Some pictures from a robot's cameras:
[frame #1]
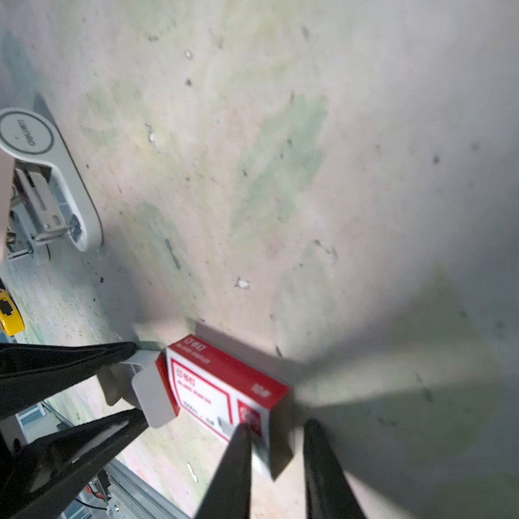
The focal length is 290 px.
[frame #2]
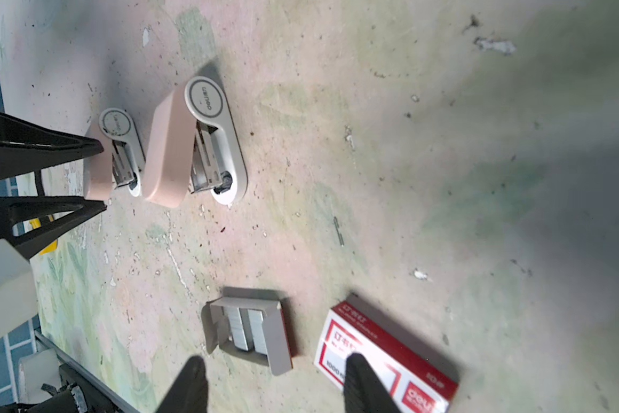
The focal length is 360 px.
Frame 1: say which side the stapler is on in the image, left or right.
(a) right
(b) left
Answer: b
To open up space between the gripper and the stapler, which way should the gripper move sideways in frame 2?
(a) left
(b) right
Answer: b
